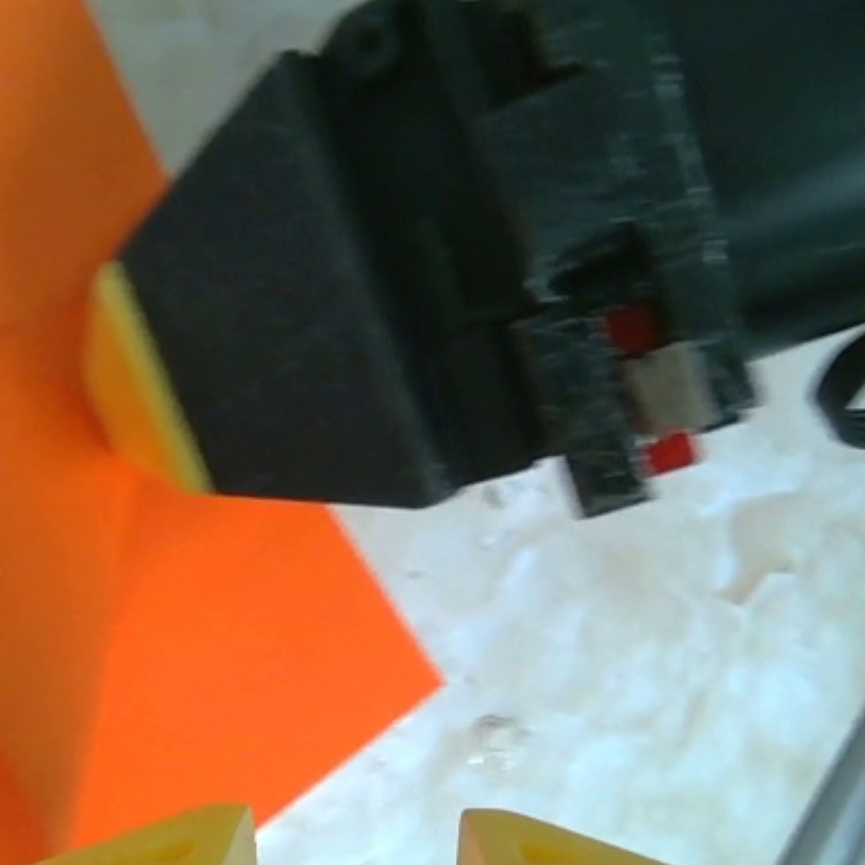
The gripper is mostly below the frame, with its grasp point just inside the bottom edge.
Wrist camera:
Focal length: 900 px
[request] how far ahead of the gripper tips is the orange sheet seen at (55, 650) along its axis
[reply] 6.2 cm
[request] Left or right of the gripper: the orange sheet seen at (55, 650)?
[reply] left
